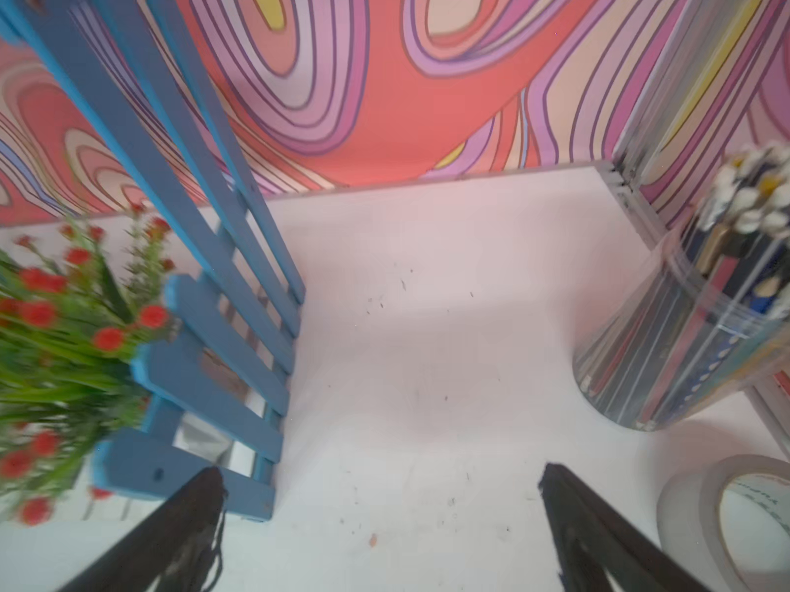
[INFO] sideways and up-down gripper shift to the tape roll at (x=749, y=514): Right 24.8 cm and down 14.2 cm
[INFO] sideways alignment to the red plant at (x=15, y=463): Left 17.0 cm
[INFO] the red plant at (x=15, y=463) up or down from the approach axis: Down
